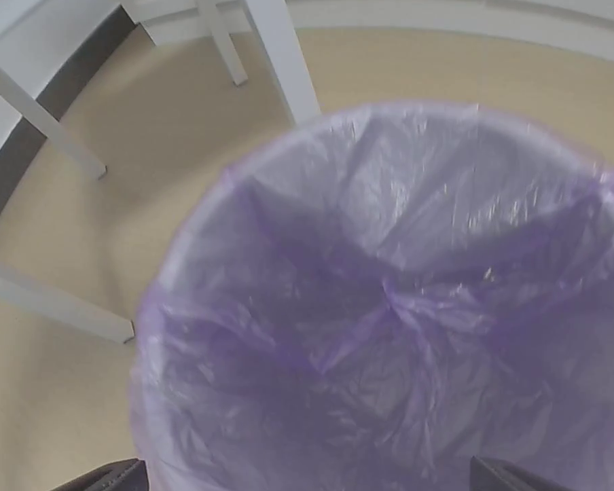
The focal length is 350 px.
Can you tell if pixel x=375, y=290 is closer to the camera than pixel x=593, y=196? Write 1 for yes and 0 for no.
0
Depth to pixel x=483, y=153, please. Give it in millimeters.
155
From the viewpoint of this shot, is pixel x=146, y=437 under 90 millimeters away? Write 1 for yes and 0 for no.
0
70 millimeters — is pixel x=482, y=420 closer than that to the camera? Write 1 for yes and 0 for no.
0
